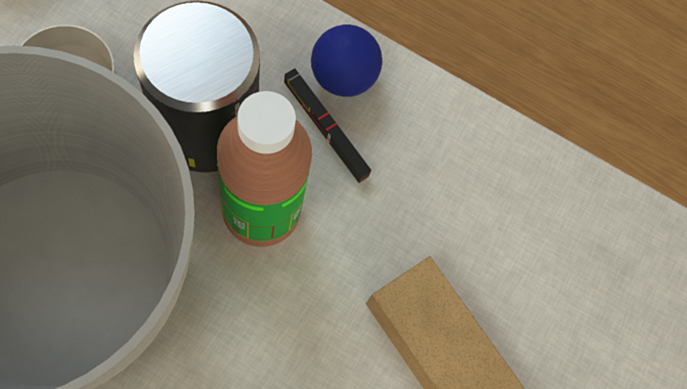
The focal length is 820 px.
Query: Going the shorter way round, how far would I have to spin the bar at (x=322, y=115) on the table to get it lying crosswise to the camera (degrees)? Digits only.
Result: 54
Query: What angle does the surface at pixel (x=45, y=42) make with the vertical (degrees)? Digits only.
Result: 3
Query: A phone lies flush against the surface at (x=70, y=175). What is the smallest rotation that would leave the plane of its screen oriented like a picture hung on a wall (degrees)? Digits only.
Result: 89
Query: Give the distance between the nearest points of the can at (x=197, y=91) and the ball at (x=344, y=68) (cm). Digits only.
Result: 4.5
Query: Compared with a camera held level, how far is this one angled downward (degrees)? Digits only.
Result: 70
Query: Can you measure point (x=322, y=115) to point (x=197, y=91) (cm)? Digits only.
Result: 13.0
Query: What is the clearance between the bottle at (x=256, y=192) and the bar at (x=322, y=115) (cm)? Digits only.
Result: 4.1
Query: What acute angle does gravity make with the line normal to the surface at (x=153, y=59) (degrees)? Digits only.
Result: 0
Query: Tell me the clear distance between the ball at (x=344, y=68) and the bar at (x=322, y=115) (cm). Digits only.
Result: 0.7
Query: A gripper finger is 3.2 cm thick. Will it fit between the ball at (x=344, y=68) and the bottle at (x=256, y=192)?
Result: Yes.
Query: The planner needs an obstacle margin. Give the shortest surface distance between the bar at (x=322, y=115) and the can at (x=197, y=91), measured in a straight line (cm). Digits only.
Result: 2.9
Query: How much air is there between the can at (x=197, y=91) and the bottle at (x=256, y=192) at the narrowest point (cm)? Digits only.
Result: 0.9
